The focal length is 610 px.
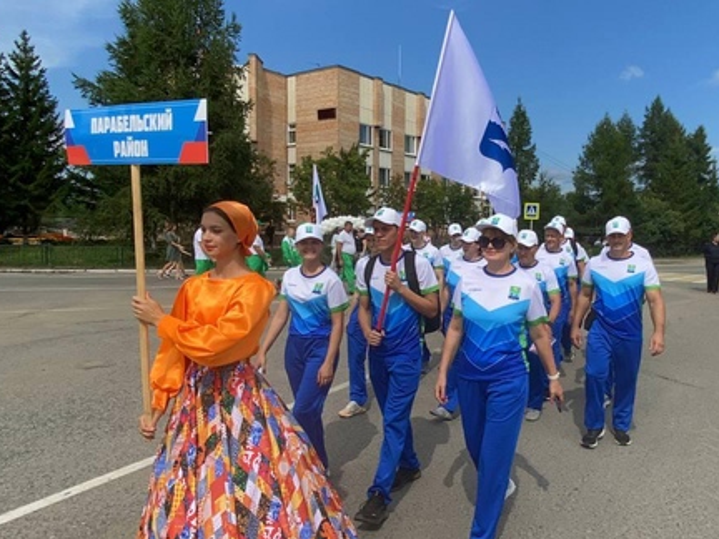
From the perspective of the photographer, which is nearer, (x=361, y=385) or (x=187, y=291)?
(x=187, y=291)

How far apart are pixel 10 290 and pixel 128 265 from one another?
9.78 metres

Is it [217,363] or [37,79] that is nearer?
[217,363]

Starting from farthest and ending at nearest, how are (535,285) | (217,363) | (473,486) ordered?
(473,486) → (535,285) → (217,363)

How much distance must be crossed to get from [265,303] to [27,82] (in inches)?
1916

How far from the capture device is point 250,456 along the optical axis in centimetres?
258

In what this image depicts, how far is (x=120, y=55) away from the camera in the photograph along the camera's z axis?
31.6 m

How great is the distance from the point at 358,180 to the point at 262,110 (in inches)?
591

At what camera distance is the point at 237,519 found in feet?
8.12

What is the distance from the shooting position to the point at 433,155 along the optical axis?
4012 mm

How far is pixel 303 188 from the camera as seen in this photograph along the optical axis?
120ft

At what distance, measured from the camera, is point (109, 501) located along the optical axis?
4.04 metres

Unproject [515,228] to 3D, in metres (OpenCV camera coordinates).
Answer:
(0.91, -0.24, 3.49)

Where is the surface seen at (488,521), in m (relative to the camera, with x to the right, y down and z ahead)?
(0.67, 1.30, 3.12)

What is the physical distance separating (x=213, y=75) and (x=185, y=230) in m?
7.66

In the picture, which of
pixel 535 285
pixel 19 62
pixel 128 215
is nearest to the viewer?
pixel 535 285

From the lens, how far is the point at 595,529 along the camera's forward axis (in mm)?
3554

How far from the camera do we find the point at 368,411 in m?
6.05

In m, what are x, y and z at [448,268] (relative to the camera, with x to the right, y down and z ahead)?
(1.04, -0.01, 6.99)

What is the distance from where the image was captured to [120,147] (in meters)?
3.59

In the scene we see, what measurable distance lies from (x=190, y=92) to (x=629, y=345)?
90.6 ft

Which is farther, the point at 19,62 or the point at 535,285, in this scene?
the point at 19,62

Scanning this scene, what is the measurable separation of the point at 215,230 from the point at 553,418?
4.27 m
